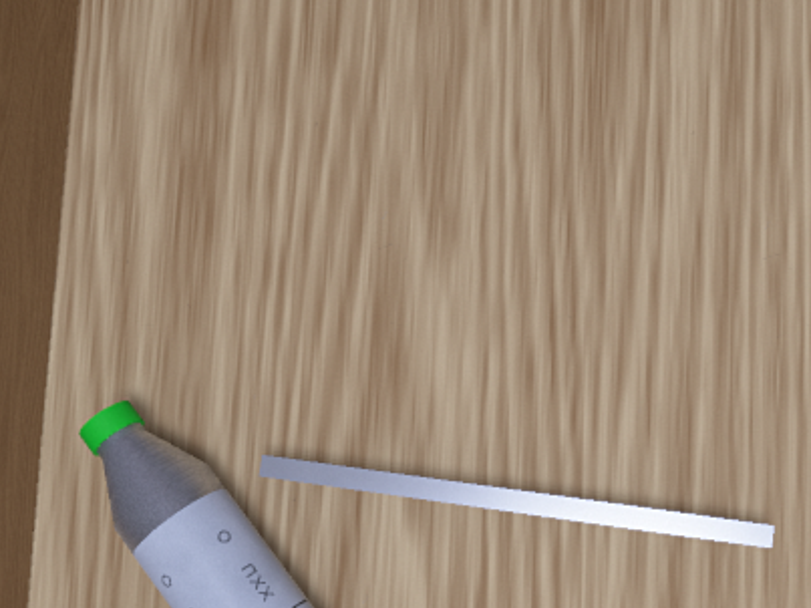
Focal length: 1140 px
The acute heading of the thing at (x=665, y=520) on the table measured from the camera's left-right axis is 9 degrees.
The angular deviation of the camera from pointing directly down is 13 degrees.
